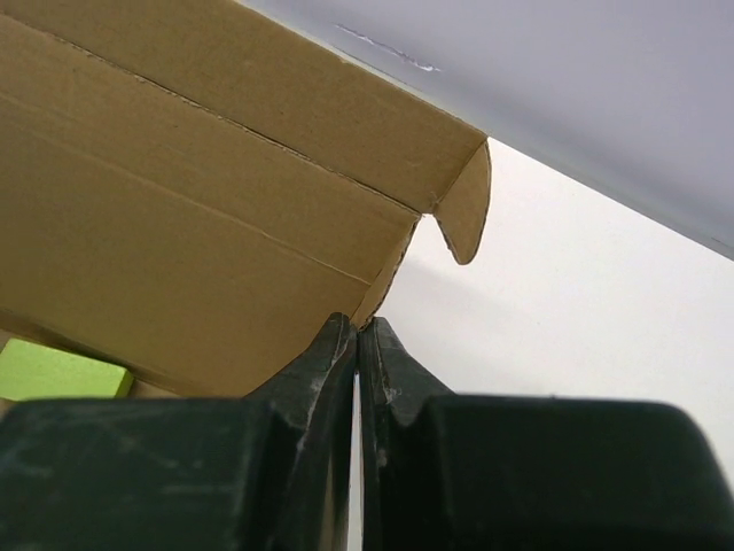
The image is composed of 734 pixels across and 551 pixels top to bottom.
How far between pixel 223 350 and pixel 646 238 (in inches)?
15.38

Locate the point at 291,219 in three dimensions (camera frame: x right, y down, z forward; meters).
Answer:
(-0.023, -0.017, 0.143)

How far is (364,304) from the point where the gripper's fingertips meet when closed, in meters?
0.008

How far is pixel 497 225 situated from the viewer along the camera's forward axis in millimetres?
365

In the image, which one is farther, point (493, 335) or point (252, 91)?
point (493, 335)

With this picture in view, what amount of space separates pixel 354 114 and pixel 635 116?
380 millimetres

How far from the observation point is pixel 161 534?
0.094 feet

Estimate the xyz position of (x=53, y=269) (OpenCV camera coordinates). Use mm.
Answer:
(-121, -1, 173)

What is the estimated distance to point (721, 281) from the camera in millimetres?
406

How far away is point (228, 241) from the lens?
152 millimetres

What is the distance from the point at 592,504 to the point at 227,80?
124 millimetres

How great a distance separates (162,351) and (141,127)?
0.334 ft

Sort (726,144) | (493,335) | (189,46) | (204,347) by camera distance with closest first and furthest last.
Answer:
(189,46)
(204,347)
(493,335)
(726,144)

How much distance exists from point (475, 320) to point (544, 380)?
0.202ft

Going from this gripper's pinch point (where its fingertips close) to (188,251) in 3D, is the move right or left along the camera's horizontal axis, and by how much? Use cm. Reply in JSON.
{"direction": "left", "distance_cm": 5.9}

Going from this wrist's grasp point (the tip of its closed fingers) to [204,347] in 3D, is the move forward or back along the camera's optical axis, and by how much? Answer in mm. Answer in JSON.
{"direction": "forward", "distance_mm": 37}

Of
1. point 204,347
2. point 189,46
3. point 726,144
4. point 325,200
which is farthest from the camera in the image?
point 726,144

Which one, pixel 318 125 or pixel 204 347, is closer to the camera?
pixel 318 125

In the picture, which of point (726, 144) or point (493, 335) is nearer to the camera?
point (493, 335)

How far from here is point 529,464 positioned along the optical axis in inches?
1.21

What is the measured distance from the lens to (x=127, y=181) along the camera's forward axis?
5.66 inches

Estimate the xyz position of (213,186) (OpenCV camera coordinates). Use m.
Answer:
(-0.047, -0.027, 0.140)

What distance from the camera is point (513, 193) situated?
0.387m

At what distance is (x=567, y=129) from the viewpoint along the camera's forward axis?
0.428 metres

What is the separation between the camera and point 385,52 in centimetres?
42.8

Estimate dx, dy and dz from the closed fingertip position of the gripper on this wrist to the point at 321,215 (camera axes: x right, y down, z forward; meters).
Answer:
(-0.011, -0.036, -0.009)

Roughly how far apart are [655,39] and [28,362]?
0.457 m
